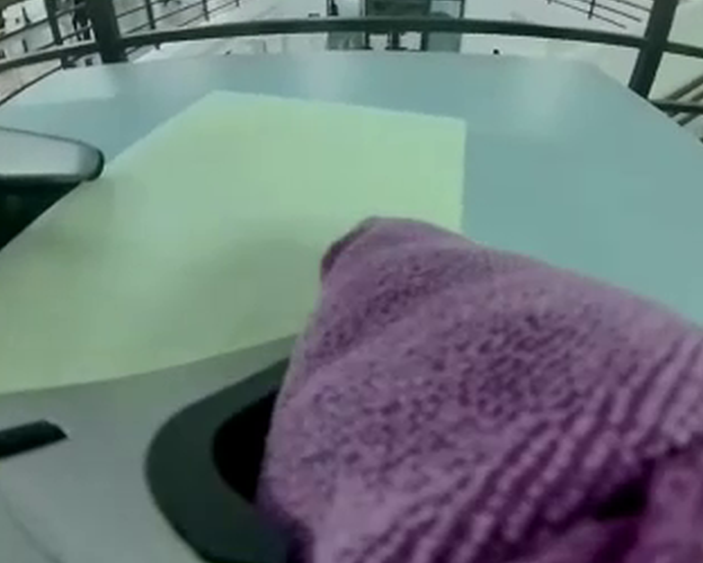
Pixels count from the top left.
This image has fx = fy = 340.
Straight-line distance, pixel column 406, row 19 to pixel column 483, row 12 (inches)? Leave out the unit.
245.6
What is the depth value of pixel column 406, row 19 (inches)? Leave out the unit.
22.9
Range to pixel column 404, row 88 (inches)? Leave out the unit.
16.6
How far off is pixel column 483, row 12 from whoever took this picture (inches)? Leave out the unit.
180.2
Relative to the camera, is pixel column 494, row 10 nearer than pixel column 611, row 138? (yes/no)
no
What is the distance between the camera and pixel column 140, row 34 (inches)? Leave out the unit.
23.4
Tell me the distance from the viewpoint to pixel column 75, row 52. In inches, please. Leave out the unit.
24.4
